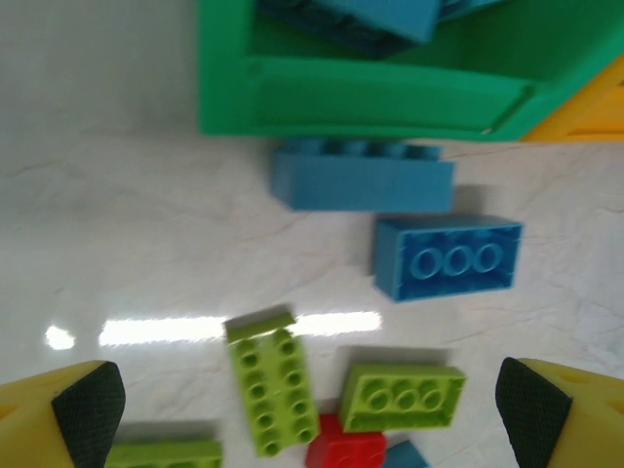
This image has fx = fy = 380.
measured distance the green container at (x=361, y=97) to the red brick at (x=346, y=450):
15.5 cm
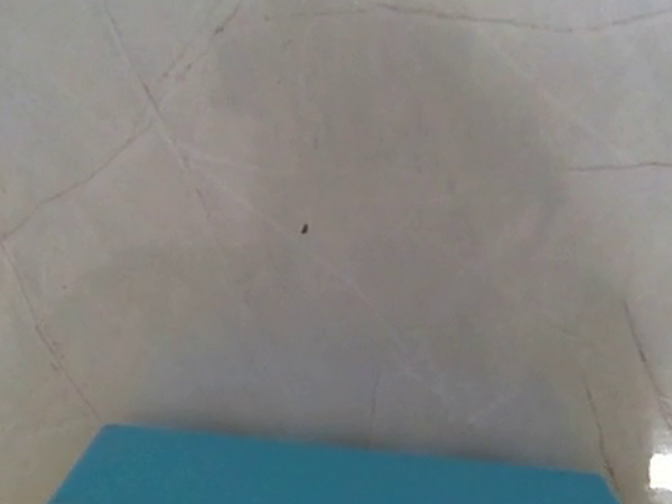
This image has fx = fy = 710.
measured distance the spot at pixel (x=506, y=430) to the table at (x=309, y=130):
4.7 cm
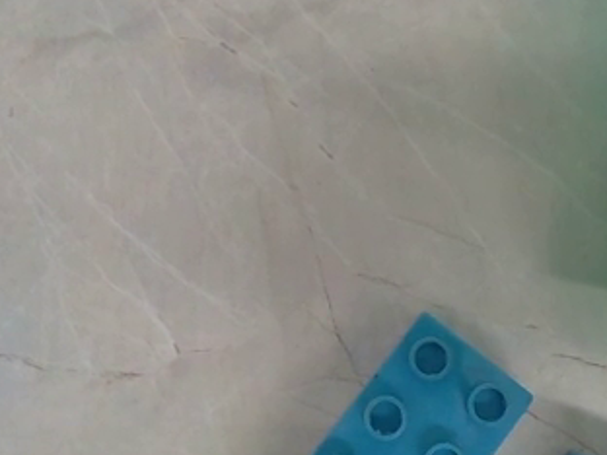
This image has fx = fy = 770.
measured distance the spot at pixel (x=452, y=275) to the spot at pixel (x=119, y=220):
8.6 cm
